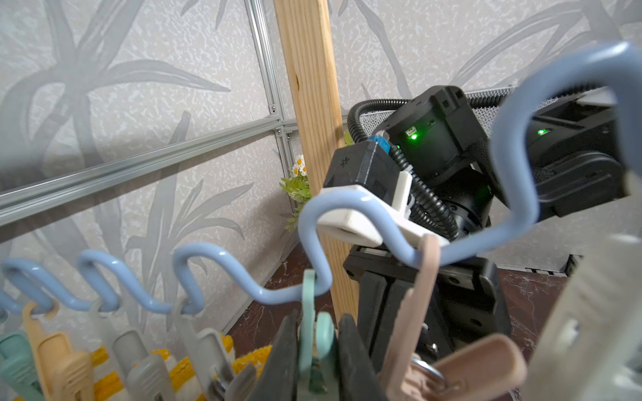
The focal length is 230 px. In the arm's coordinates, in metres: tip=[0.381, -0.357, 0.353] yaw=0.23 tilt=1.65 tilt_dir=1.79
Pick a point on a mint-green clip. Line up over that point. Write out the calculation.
Mint-green clip: at (308, 312)
Where the gripper would land: (320, 326)
Error right in the picture ≈ 0.000 m
Error up in the picture ≈ -0.010 m (measured parallel to the ground, though from here the point appears above the landing spot)
Picture right, in the arm's axes = (cos(yaw), sin(yaw)) = (cos(0.23), sin(0.23)) = (0.974, 0.228)
Picture up, in the arm's axes = (-sin(yaw), cos(yaw)) = (-0.228, 0.974)
Move = error right · picture right + error up · picture up = 0.000 · (0.974, 0.228) + (-0.010) · (-0.228, 0.974) = (0.002, -0.010) m
Target = tip + move = (0.381, -0.357) + (0.002, -0.010) = (0.383, -0.367) m
Length of the move = √(0.002² + (-0.010)²) = 0.010 m
Lined up before moving (within 0.02 m)? 0.010 < 0.02, so yes
